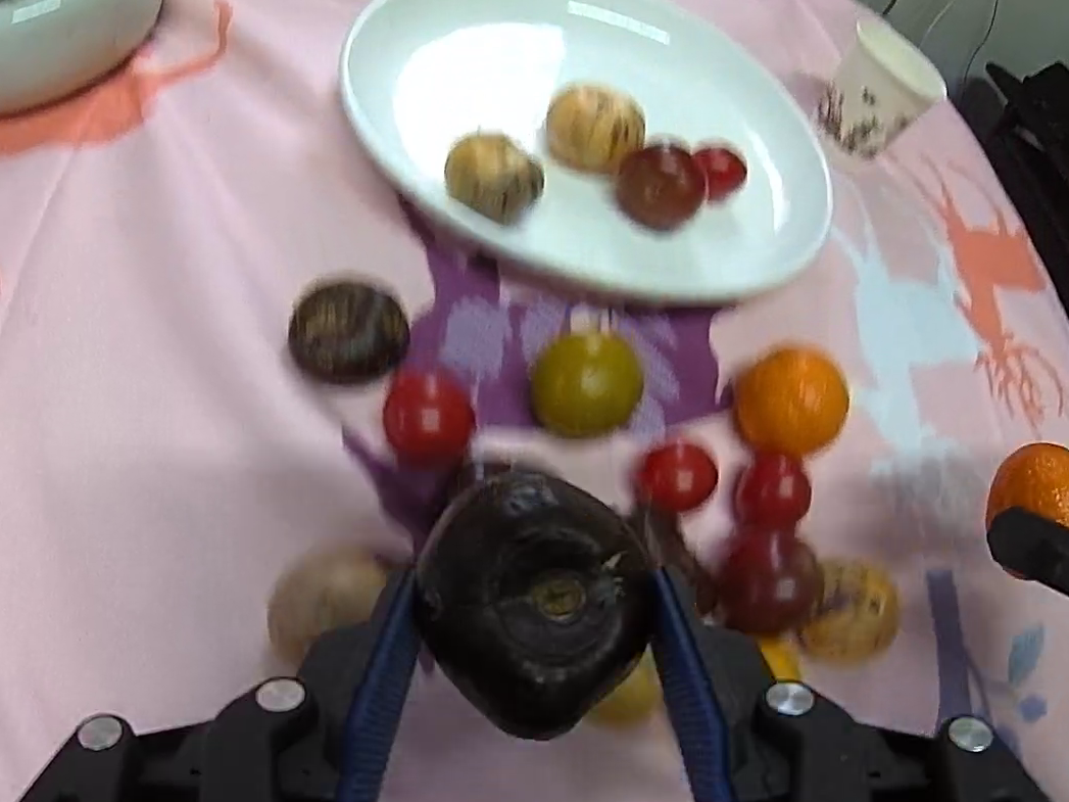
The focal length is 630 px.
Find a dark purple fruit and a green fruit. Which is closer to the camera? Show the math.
Dark purple fruit: at (534, 603), depth ≈ 10.4 cm
Green fruit: at (587, 383), depth ≈ 20.7 cm
Depths: 10.4 < 20.7
Closer: dark purple fruit
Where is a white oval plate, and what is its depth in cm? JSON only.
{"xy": [432, 26], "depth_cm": 28.9}
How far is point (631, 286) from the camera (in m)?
0.223
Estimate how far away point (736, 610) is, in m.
0.197
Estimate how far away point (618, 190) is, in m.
0.268
